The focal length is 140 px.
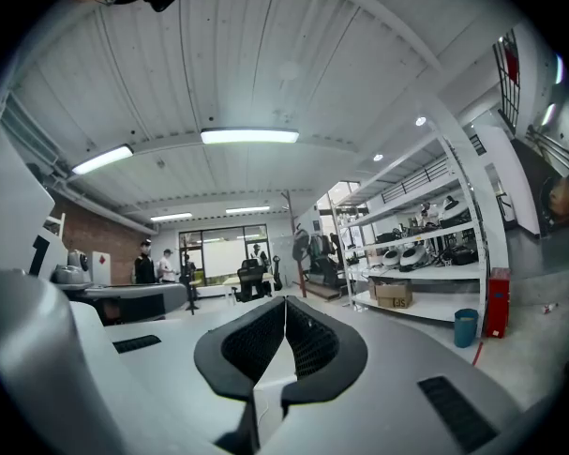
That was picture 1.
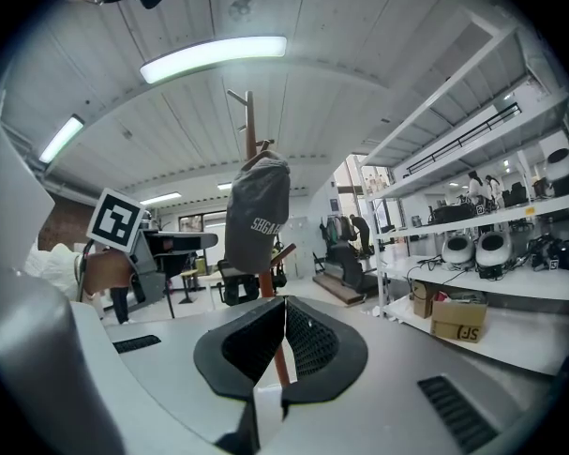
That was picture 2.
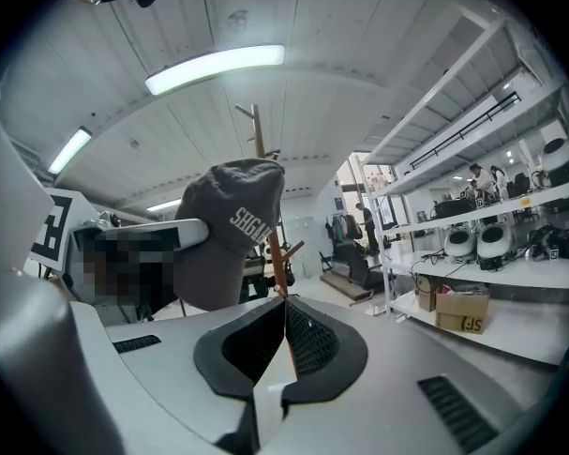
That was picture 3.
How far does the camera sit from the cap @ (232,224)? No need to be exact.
15 cm.
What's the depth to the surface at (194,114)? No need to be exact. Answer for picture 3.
133 cm or so.
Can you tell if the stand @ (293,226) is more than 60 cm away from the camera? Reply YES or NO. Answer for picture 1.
YES
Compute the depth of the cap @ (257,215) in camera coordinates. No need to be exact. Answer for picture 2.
Estimated at 25 cm.
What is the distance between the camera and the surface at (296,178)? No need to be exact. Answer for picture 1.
It's about 328 cm away.
